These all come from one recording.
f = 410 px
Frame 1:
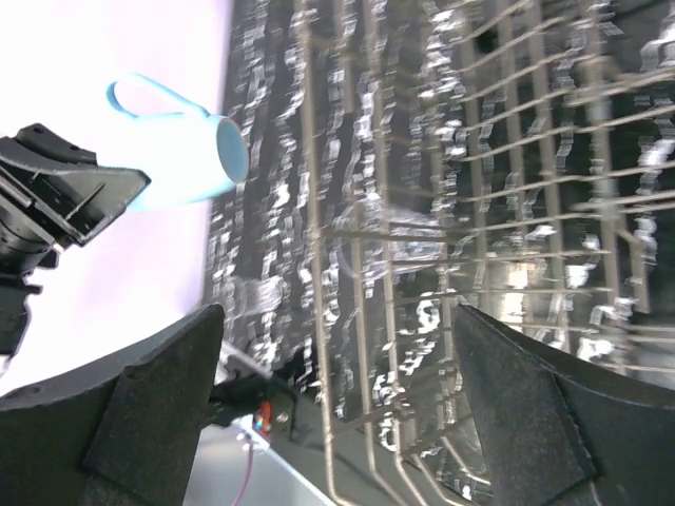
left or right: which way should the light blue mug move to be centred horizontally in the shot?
right
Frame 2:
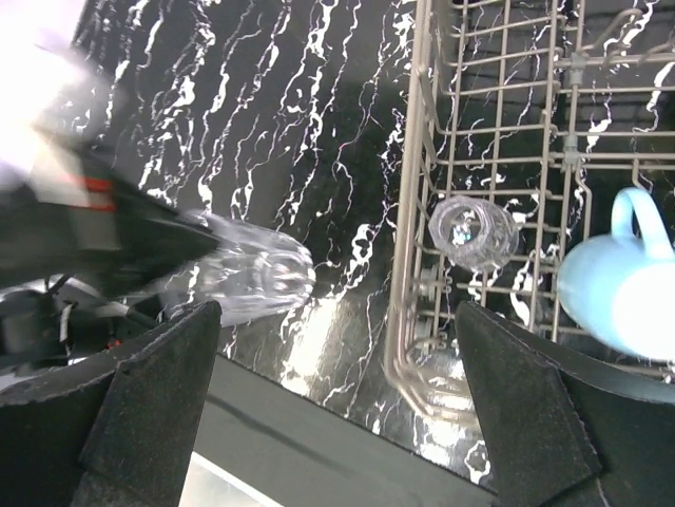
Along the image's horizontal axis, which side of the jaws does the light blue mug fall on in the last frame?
right
